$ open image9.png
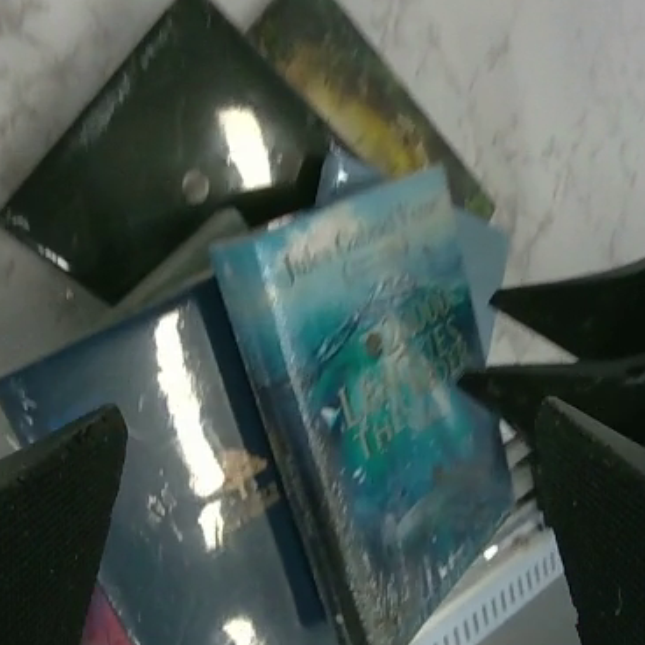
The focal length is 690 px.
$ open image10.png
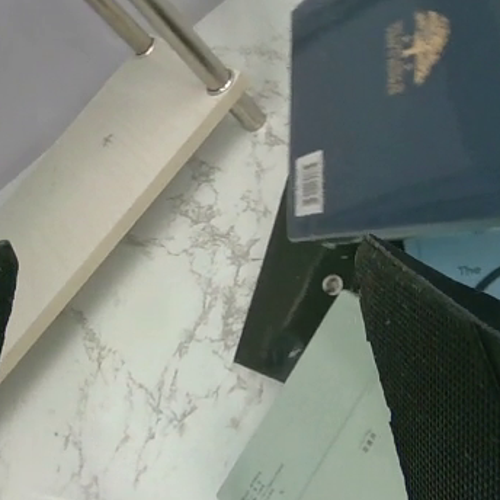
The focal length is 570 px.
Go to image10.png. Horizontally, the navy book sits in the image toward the right.
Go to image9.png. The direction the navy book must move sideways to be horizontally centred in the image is right.
